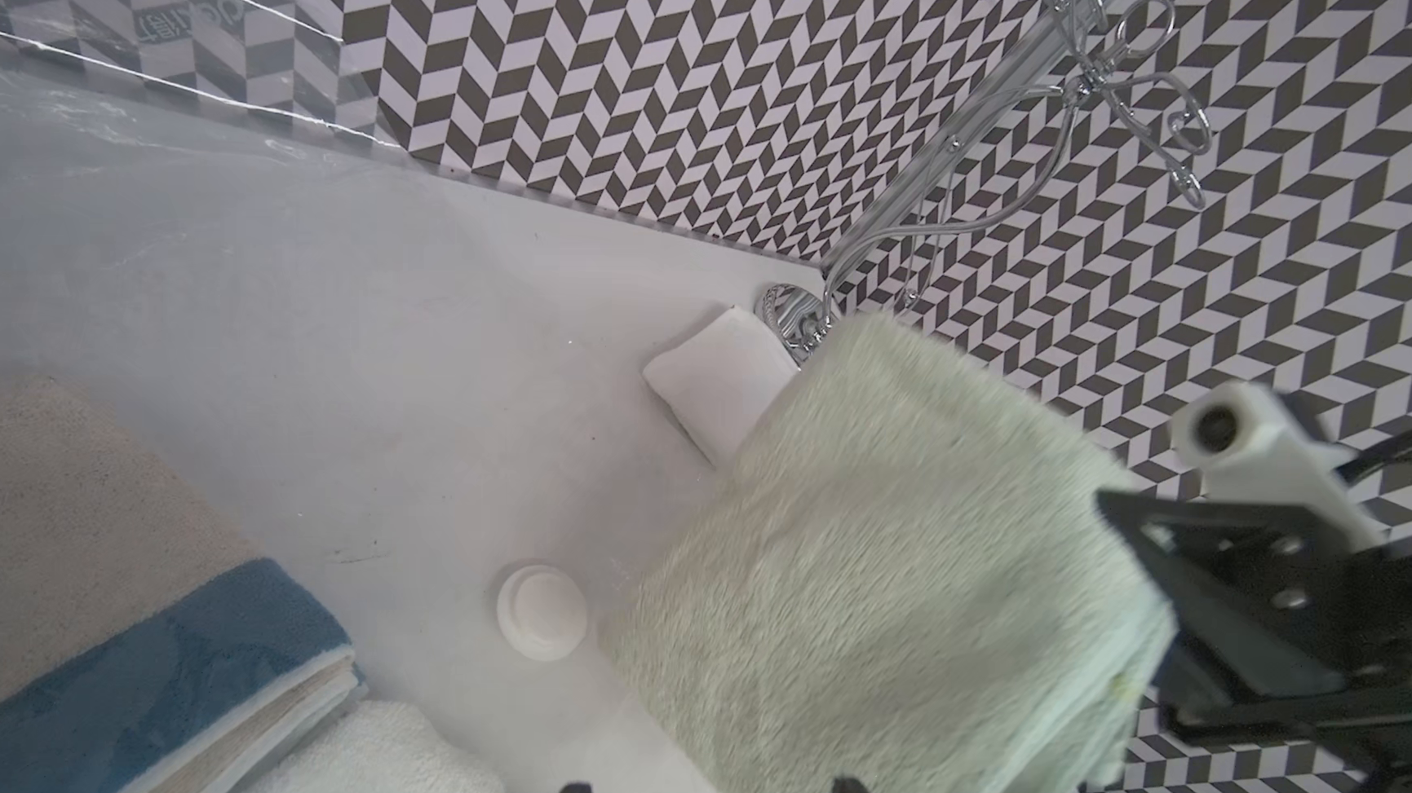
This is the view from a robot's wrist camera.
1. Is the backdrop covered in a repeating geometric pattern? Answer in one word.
Yes
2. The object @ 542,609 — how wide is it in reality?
5.9 cm
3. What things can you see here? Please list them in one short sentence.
There are folded towels, a small white squarish item, a round white object, a curly metal stand and clear plastic.
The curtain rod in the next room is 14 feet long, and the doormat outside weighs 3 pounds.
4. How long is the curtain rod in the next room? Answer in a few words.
14 feet long
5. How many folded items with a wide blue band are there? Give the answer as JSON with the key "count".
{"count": 1}
